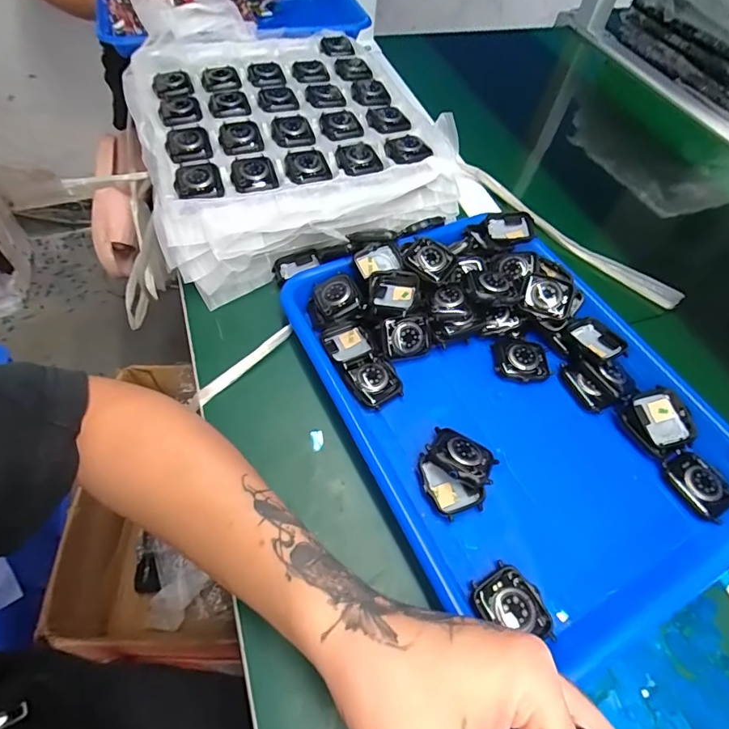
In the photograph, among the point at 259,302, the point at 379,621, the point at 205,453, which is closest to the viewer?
the point at 379,621

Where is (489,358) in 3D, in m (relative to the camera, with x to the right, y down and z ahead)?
(0.104, -0.006, 0.378)

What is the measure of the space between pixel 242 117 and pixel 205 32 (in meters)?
0.181

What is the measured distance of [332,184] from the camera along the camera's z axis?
394 millimetres

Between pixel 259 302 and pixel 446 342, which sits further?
pixel 259 302

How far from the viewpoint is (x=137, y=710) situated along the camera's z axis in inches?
15.87

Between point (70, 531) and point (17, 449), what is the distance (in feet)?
2.232

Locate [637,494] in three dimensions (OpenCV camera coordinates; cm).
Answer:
(19.8, 9.4, 33.0)

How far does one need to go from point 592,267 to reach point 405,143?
22.6 centimetres

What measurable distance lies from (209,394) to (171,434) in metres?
0.077

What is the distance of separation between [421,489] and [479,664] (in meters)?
0.145

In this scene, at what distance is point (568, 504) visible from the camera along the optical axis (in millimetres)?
330

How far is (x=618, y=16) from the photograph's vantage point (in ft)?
2.517

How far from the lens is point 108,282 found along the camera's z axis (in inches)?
52.47

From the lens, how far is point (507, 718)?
0.171 meters

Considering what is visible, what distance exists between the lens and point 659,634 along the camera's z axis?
282mm

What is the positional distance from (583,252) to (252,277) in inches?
13.28

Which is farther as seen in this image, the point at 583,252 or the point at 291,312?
the point at 583,252

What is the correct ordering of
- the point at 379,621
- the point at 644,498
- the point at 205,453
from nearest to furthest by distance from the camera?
the point at 379,621, the point at 205,453, the point at 644,498

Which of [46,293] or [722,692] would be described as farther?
[46,293]

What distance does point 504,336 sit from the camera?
1.259ft

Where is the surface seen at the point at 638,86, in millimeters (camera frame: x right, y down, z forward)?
(464, -469, 751)

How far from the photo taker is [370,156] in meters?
0.416
